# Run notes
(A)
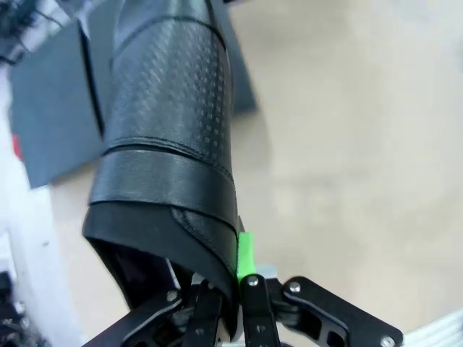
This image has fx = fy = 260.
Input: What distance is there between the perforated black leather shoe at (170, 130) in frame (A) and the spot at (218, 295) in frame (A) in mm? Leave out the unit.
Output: 69
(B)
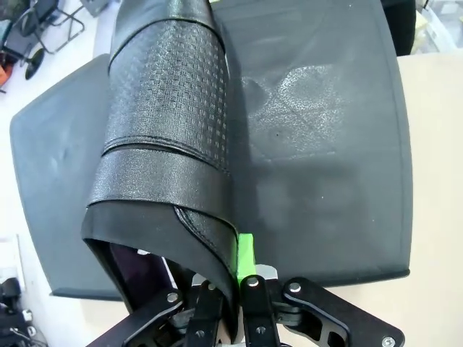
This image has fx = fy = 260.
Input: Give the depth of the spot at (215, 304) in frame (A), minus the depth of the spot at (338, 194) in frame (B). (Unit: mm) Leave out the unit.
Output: -98
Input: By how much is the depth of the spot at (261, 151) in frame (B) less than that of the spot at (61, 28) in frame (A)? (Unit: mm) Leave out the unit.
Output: 131
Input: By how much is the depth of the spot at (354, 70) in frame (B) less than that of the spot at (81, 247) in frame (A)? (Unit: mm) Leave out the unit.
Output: 248
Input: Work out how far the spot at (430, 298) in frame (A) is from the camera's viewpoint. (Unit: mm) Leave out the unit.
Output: 286
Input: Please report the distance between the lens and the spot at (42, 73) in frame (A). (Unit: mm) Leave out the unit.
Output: 350
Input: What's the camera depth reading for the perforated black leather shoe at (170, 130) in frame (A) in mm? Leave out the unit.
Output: 102
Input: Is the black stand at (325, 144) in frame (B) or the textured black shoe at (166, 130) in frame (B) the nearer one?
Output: textured black shoe
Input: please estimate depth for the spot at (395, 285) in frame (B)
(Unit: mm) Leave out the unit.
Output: 233
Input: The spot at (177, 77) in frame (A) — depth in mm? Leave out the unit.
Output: 111
